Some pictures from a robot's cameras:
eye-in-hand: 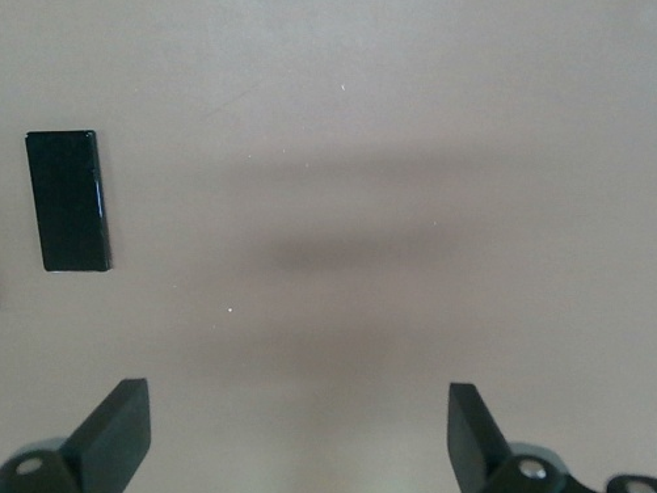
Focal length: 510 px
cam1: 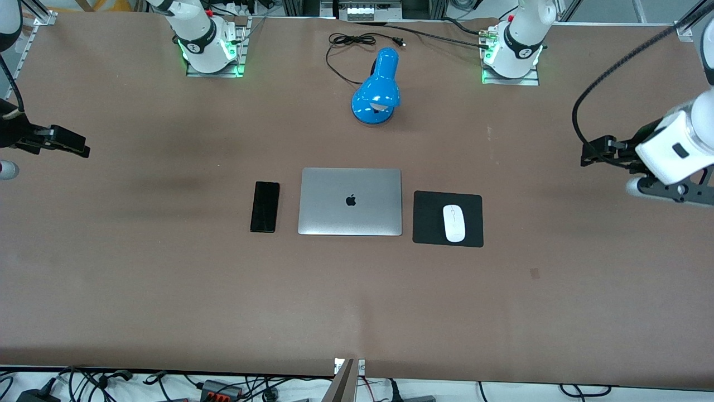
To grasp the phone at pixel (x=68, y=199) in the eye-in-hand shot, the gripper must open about 7.5 centimeters.
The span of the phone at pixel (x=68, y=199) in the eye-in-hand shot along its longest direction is 15.6 centimeters.
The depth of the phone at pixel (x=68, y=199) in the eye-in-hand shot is 55.1 centimeters.
